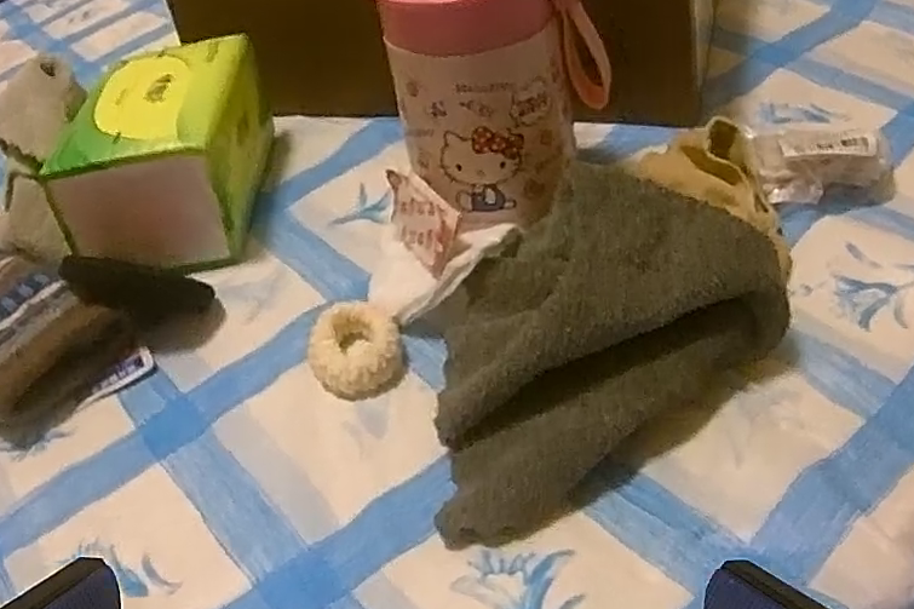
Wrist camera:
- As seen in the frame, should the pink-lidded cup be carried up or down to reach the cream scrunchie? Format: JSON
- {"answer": "down"}
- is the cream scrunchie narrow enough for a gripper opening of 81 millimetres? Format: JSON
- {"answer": true}
